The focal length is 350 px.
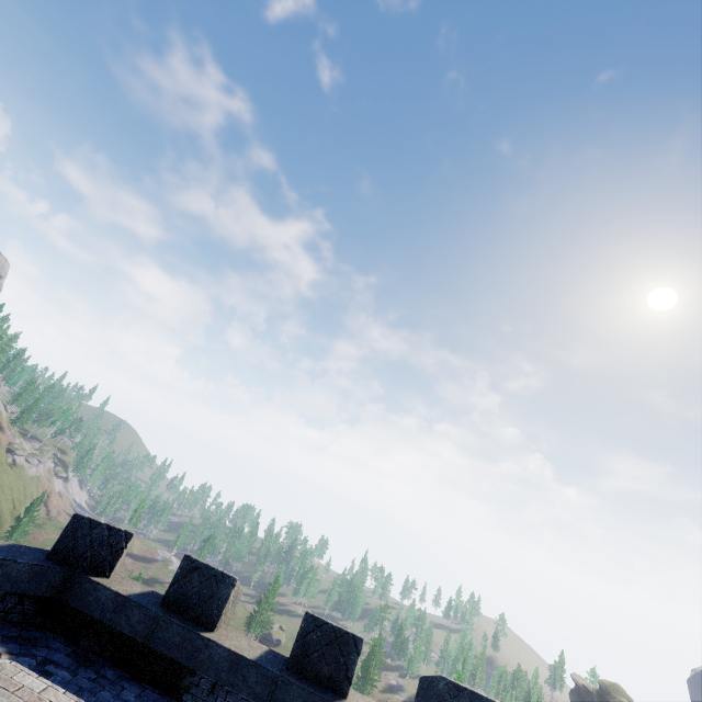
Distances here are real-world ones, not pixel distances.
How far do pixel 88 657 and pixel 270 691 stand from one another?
11.9ft

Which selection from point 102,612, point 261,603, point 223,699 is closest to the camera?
point 223,699

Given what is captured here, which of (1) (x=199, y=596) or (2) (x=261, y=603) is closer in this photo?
(1) (x=199, y=596)

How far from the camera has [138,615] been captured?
7.23 metres

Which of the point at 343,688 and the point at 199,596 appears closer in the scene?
the point at 343,688

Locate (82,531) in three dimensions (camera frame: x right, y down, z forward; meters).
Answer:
(-5.98, 4.02, 7.82)

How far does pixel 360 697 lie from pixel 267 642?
9461 centimetres

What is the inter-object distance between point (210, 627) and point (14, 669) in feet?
12.2

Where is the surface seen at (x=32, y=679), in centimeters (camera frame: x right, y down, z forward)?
(-399, 411, 439)

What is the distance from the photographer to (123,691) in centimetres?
635

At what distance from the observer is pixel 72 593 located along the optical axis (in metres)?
7.37

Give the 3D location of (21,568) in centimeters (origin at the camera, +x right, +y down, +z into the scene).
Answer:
(-657, 434, 699)

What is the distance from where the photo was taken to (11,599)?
6895 millimetres

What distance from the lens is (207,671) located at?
688 cm

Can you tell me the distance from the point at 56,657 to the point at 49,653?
170 mm

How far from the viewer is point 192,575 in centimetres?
780

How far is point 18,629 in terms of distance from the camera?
6.82 m

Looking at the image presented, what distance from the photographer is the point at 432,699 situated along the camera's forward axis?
280 inches

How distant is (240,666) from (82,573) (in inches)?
155

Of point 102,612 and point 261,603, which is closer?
point 102,612

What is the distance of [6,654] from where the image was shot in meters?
6.11

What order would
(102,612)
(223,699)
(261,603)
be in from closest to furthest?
(223,699)
(102,612)
(261,603)

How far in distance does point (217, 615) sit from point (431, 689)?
15.6 feet
